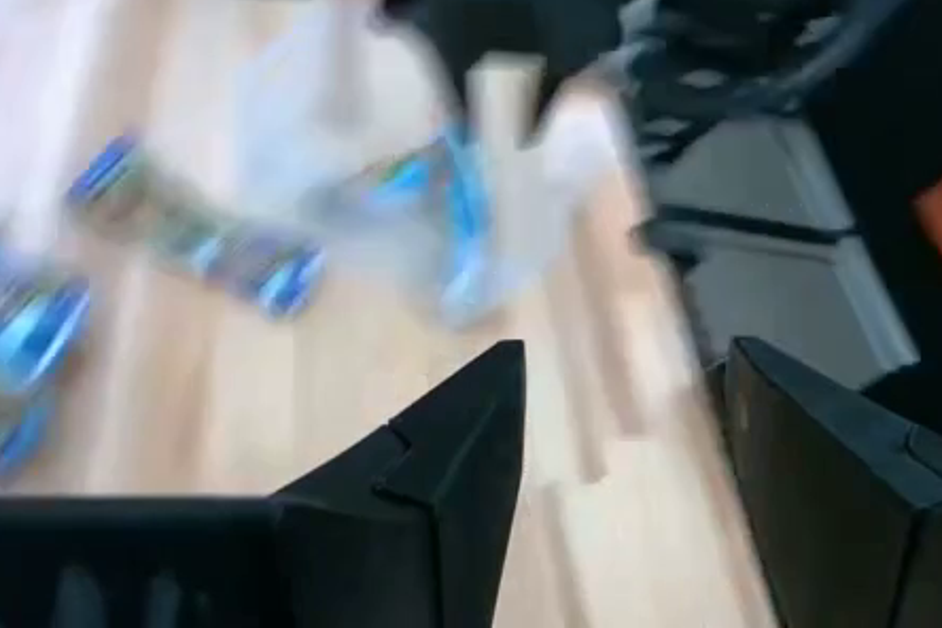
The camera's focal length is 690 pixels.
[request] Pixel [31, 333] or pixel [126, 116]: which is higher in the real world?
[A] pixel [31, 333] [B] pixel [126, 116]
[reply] [A] pixel [31, 333]
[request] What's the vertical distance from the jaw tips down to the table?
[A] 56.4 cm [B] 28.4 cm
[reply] [B] 28.4 cm
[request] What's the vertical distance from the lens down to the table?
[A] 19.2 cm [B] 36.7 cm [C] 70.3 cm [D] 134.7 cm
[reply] [B] 36.7 cm
